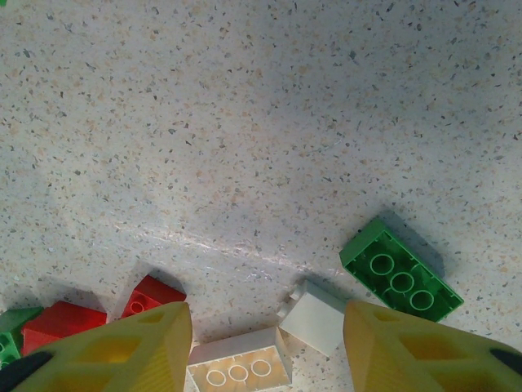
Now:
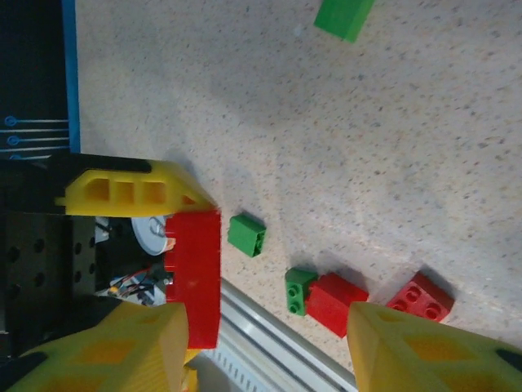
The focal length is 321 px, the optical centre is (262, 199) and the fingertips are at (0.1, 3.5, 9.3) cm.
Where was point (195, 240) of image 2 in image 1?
out of view
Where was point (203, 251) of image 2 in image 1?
out of view
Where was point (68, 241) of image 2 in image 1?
out of view
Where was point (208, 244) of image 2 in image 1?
out of view
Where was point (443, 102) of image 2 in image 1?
[125, 85]
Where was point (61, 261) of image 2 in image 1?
out of view
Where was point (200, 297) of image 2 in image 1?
out of view
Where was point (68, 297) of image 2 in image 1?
out of view
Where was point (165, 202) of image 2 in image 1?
out of view
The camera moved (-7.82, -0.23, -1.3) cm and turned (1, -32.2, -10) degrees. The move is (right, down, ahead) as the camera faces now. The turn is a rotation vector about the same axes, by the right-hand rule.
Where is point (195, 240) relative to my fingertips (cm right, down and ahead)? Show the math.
Match in image 1: out of view, so can't triangulate
Depth by eye ≈ 14.3 cm
Right of the camera = (x - centre x) × depth / focal length = (195 - 262) × 14.3 / 321 = -3.0 cm
Down from the camera = (y - centre y) × depth / focal length = (240 - 199) × 14.3 / 321 = 1.8 cm
From the fingertips = (right, down, depth) - fingertips = (-3.0, 1.8, 14.3) - (0.1, 3.5, 9.3) = (-3.1, -1.7, 5.0) cm
Between the fingers? no
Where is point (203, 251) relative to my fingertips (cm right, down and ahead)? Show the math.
Match in image 1: out of view, so can't triangulate
Depth by eye ≈ 14.3 cm
Right of the camera = (x - centre x) × depth / focal length = (203 - 262) × 14.3 / 321 = -2.6 cm
Down from the camera = (y - centre y) × depth / focal length = (251 - 199) × 14.3 / 321 = 2.3 cm
From the fingertips = (right, down, depth) - fingertips = (-2.6, 2.3, 14.3) - (0.1, 3.5, 9.3) = (-2.7, -1.2, 5.0) cm
Between the fingers? no
